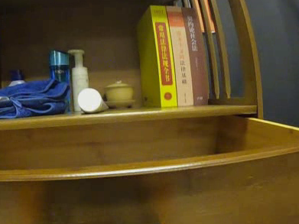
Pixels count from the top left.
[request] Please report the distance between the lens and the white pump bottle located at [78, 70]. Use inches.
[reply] about 25.6 in
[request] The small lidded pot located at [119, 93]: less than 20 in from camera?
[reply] no
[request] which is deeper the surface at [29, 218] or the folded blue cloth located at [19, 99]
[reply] the folded blue cloth located at [19, 99]
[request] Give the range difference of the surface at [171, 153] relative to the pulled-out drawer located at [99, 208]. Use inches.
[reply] about 13.9 in
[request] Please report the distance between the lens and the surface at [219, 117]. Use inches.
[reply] about 19.1 in
